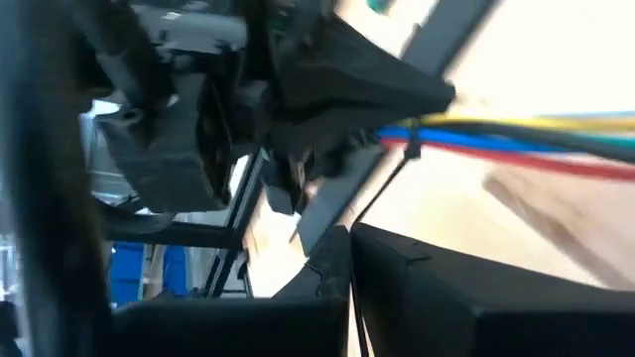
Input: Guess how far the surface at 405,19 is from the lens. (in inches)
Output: about 12.4 inches
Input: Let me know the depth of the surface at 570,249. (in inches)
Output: about 6.5 inches
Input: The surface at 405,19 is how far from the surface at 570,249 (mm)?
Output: about 251 millimeters
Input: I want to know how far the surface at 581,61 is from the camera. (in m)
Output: about 0.176 meters
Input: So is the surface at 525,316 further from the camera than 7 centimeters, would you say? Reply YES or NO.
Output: NO
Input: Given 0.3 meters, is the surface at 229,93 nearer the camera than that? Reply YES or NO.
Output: YES
